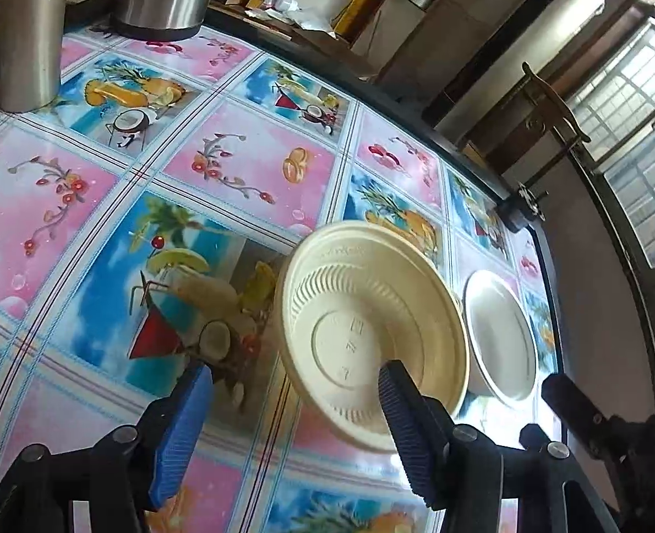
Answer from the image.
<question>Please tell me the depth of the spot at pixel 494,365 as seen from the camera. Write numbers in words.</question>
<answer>thirty centimetres</answer>
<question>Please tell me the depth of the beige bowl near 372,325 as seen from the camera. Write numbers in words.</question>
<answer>twenty-four centimetres</answer>
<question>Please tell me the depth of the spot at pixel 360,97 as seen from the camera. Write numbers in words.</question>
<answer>forty-five centimetres</answer>
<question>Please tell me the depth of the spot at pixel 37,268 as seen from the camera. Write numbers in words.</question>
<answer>fourteen centimetres</answer>
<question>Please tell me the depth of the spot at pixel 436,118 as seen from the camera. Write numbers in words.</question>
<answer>one hundred seventy-eight centimetres</answer>
